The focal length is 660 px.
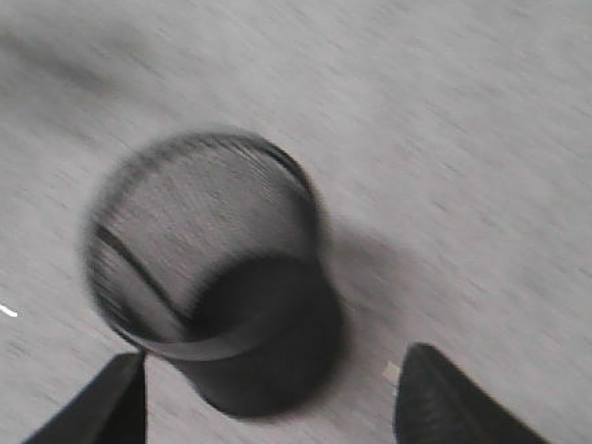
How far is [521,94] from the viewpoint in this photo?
0.362 metres

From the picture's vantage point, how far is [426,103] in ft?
1.212

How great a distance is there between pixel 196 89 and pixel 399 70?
123mm

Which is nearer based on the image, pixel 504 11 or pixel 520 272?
pixel 520 272

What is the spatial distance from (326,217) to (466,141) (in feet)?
0.280

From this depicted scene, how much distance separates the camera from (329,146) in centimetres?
36.6

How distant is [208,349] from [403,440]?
0.117m

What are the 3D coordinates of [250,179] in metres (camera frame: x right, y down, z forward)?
(-0.019, -0.018, 0.273)

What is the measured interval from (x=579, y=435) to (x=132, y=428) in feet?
0.746

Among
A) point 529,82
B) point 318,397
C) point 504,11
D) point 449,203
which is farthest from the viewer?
point 504,11

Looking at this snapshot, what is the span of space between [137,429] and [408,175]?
0.265 meters

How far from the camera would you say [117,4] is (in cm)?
45.5

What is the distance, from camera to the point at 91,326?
332 millimetres

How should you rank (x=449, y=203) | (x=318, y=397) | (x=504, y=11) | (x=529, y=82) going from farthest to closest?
(x=504, y=11) > (x=529, y=82) > (x=449, y=203) > (x=318, y=397)

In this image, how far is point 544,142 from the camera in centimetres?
34.4

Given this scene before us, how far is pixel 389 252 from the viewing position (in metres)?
0.326

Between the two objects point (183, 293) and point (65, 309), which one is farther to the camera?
point (65, 309)

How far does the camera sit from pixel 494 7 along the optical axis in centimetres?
39.7

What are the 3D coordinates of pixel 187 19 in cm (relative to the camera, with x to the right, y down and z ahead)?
(-7.3, -13.5, 43.7)

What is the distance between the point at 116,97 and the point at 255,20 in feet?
0.336

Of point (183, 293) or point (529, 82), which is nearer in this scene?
point (183, 293)

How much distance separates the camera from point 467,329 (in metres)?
0.301

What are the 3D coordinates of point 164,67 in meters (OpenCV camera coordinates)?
(-0.084, -0.099, 0.417)
